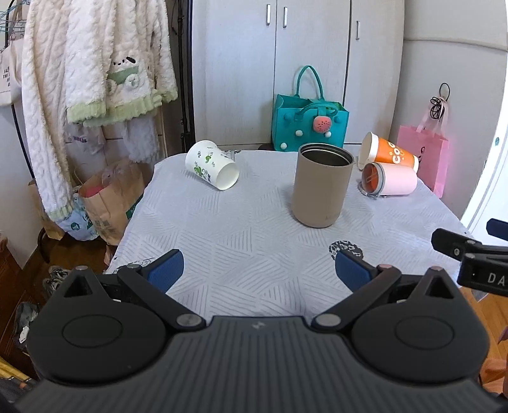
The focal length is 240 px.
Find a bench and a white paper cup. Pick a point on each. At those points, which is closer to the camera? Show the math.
Bench: pixel (241, 241), depth ~ 30.6 cm
White paper cup: pixel (212, 165), depth ~ 38.3 cm
Compare the depths: 30.6 < 38.3
Answer: bench
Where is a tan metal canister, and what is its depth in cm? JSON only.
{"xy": [323, 185], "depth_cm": 29.2}
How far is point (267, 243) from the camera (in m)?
0.305
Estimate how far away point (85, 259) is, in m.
0.986
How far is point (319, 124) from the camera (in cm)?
84.3
